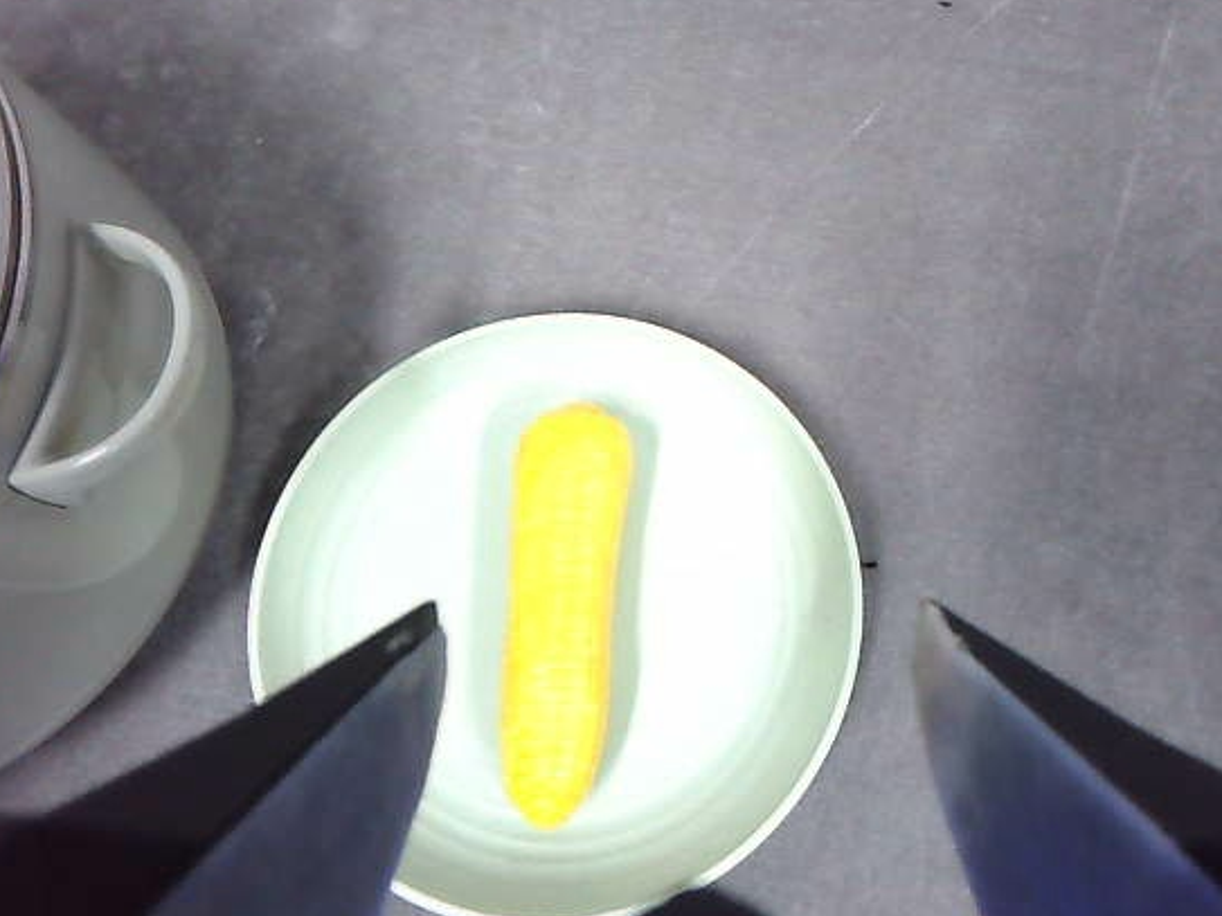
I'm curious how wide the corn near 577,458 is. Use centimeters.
3.2 centimeters.
